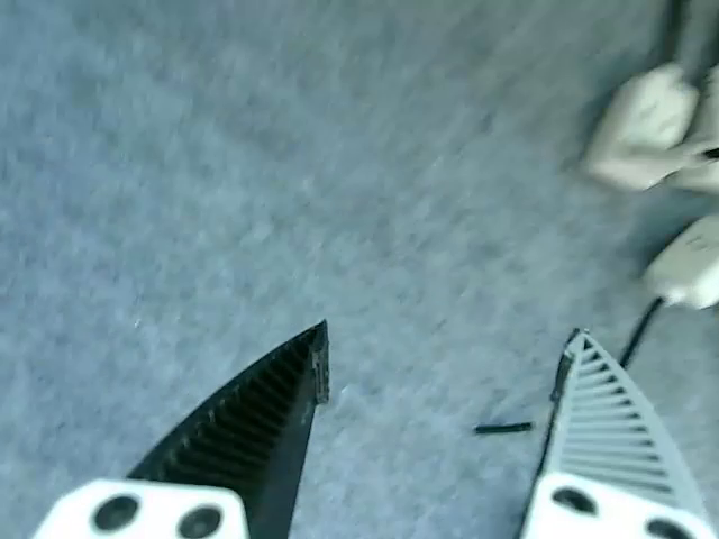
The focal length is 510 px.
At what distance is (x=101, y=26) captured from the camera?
223 mm

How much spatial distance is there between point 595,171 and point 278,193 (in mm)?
158

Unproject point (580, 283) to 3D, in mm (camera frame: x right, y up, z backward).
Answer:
(115, -7, -265)

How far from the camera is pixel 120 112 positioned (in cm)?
22.9

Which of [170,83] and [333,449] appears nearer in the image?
[170,83]

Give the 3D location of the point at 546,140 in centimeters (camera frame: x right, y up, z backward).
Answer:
(9.2, 6.4, -25.1)

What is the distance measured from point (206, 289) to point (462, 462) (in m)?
0.165

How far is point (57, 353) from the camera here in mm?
245

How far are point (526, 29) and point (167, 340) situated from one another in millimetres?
229

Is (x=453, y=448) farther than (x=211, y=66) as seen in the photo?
Yes

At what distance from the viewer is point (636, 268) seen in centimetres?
26.7

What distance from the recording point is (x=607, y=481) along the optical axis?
0.259 ft

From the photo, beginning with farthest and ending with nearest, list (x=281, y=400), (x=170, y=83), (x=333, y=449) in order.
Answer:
1. (x=333, y=449)
2. (x=170, y=83)
3. (x=281, y=400)

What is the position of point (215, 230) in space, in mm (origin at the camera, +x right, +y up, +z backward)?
(-69, 19, -241)

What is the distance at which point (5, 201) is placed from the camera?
230 millimetres

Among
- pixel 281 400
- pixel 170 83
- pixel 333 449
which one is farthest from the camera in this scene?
pixel 333 449

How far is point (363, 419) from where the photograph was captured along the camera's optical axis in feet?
0.876

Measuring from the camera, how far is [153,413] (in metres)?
0.256

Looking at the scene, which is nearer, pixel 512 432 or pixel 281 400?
pixel 281 400

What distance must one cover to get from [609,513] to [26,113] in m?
0.260

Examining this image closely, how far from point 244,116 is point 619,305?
0.213m

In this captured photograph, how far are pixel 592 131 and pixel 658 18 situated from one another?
0.063 meters

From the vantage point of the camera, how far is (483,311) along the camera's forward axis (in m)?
0.262
